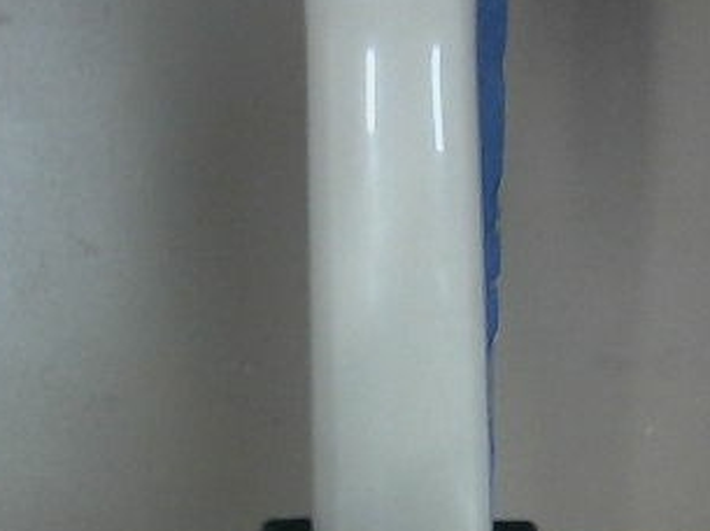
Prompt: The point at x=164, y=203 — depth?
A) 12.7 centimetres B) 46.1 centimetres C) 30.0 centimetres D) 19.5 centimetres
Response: C

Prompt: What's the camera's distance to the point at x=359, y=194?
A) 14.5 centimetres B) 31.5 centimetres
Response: A

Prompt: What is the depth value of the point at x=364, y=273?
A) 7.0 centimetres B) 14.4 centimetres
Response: B

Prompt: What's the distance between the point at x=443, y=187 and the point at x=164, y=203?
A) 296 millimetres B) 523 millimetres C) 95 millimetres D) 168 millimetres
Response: D

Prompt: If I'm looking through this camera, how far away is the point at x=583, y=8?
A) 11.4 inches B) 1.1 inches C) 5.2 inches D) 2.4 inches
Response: A

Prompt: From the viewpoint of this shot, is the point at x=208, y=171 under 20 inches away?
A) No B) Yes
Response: B

